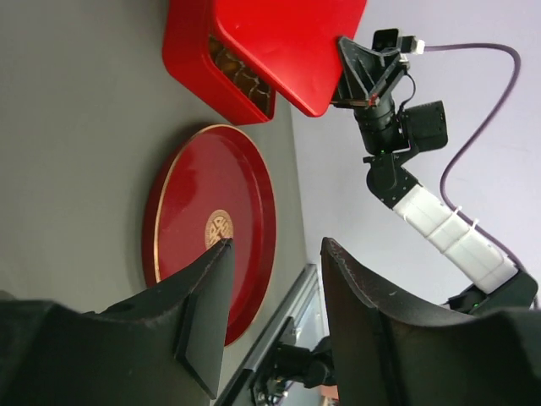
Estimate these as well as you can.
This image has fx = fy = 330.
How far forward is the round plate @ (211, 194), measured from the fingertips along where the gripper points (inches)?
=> 8.6 in
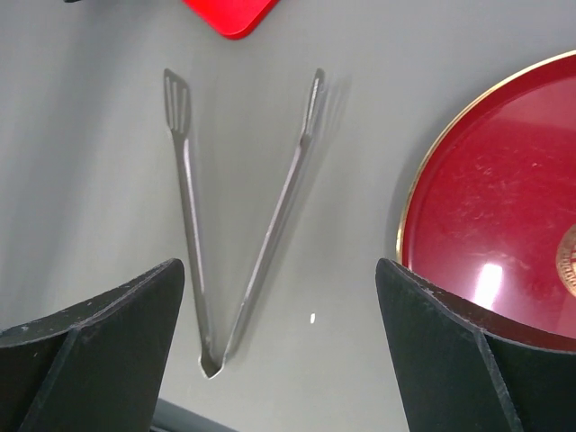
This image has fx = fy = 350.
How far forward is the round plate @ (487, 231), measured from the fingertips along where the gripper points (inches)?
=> 3.4 in
